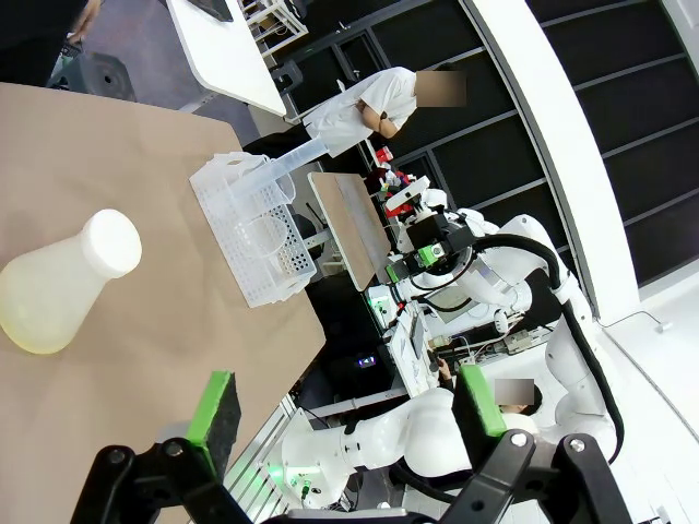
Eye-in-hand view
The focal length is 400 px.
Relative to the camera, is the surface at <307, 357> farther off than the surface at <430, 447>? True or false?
true
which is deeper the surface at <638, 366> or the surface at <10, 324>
surface at <638, 366>
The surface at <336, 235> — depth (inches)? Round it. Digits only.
68
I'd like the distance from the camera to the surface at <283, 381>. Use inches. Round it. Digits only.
28
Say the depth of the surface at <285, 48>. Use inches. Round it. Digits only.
179
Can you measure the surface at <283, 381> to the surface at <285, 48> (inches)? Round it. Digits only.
196
